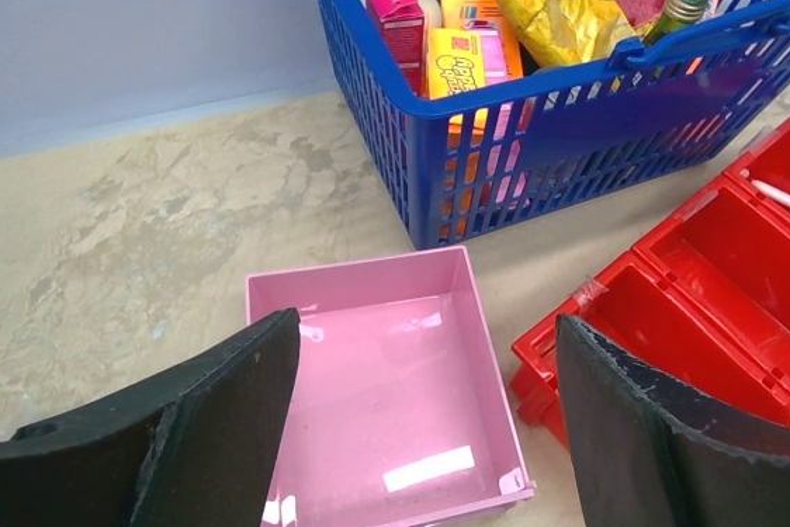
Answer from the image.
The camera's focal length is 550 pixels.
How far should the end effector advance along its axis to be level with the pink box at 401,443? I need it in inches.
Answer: 2.5 inches
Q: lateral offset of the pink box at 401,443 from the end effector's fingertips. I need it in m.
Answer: left by 0.029 meters
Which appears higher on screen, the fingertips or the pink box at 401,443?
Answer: the fingertips
